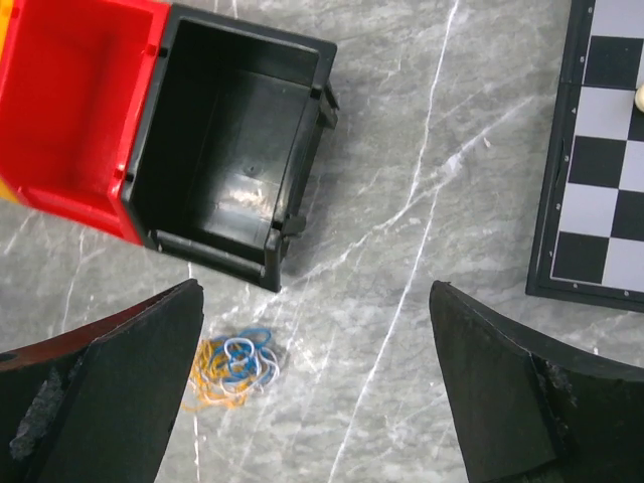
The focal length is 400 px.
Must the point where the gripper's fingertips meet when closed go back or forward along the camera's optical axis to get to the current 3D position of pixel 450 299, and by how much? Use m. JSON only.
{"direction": "back", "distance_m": 0.025}

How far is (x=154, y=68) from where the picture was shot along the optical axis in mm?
270

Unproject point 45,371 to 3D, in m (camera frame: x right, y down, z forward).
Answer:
(-0.049, 0.023, 0.068)

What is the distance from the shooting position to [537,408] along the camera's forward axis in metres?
0.071

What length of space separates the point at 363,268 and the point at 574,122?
7.55 inches

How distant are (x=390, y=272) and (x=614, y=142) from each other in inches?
7.44

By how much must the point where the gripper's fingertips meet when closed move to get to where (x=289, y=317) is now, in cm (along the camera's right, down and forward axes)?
(-3.0, 4.9, 19.4)

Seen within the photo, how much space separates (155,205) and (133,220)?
0.021 metres

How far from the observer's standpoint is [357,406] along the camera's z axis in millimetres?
337

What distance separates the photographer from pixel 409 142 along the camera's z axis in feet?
1.063

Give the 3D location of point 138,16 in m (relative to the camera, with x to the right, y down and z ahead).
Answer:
(-0.140, -0.163, 0.285)

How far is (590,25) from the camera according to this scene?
0.283 meters

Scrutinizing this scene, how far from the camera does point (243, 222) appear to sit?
1.133ft

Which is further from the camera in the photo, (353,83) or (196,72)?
(353,83)

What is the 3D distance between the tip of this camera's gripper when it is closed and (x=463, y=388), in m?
0.062

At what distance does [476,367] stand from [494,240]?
237 millimetres

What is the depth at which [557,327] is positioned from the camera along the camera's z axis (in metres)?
0.312

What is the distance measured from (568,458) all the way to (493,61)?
1.045 ft

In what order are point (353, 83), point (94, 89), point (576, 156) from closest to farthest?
1. point (576, 156)
2. point (353, 83)
3. point (94, 89)

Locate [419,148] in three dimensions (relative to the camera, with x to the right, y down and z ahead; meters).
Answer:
(0.073, -0.075, 0.323)

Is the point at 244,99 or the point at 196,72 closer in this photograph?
the point at 196,72

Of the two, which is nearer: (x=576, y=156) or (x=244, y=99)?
(x=576, y=156)

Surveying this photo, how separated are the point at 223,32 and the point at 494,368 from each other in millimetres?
269

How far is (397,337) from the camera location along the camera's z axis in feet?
1.083

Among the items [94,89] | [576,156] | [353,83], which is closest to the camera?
[576,156]

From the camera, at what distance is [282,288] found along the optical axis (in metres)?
0.343

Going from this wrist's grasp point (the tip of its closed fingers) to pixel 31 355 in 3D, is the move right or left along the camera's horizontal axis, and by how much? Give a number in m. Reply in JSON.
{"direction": "left", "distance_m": 0.053}
